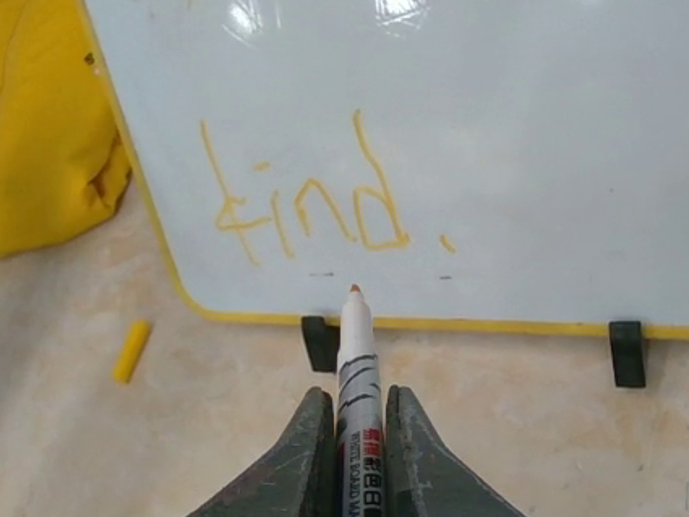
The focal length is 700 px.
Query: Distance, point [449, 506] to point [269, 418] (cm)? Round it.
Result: 32 cm.
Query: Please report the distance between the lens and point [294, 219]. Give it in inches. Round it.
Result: 14 in.
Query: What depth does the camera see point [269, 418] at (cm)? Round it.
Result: 40 cm.
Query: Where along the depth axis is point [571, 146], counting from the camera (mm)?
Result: 276 mm.
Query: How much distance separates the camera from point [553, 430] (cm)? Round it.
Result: 32 cm.
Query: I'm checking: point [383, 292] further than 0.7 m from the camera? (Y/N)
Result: N.
